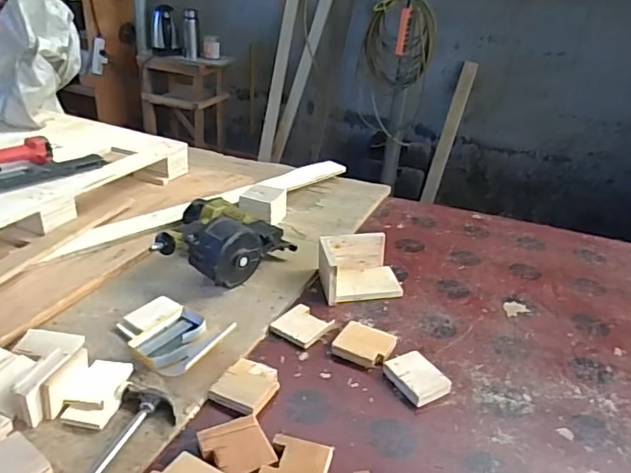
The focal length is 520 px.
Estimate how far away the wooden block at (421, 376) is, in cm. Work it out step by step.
Endpoints: (396, 356), (438, 399)
Actual span ≈ 9.7 cm
Apparent span = √((438 - 396)² + (399 - 356)²) = 60 px
Depth = focal length · actual span / apparent span = 520 · 9.7 / 60 = 84.1 cm
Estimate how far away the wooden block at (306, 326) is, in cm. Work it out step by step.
Endpoints: (269, 328), (334, 321)
Actual span ≈ 12.2 cm
Apparent span = √((334 - 269)² + (328 - 321)²) = 65 px
Depth = focal length · actual span / apparent span = 520 · 12.2 / 65 = 97.6 cm
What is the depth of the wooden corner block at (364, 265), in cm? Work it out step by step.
Endpoints: (320, 281), (399, 281)
Actual span ≈ 16.4 cm
Apparent span = 399 - 320 = 79 px
Depth = focal length · actual span / apparent span = 520 · 16.4 / 79 = 107.9 cm
